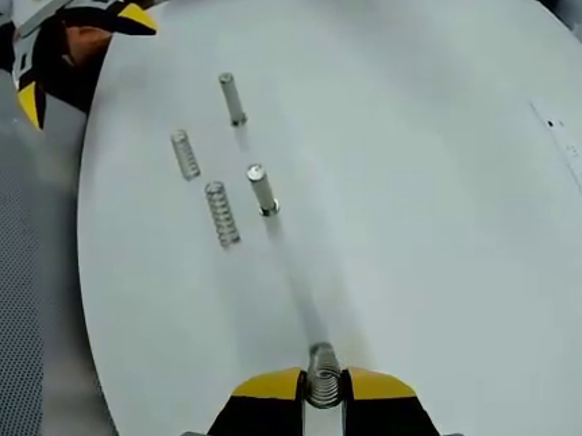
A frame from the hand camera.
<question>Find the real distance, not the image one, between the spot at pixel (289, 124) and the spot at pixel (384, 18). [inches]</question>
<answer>Just about 10.3 inches.</answer>
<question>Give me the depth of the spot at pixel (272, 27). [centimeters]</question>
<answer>32.5 centimeters or so.</answer>
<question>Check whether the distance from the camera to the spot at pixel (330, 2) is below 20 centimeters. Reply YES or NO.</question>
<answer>NO</answer>
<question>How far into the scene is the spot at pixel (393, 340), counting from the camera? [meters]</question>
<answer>Its depth is about 0.182 meters.</answer>
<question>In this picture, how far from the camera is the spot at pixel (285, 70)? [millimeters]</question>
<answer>Around 286 millimeters.</answer>
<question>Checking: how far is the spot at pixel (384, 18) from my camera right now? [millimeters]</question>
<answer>331 millimeters, roughly.</answer>
